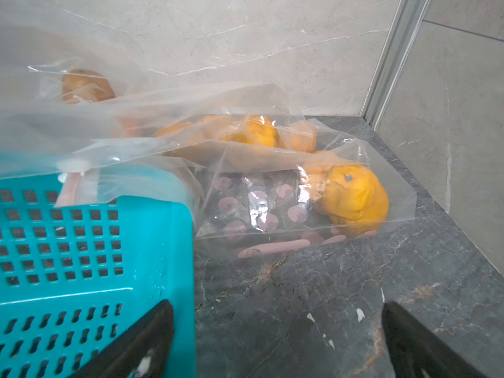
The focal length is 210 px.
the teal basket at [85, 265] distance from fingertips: 17.2 centimetres.
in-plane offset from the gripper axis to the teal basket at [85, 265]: Left 15.7 centimetres, then down 3.8 centimetres.
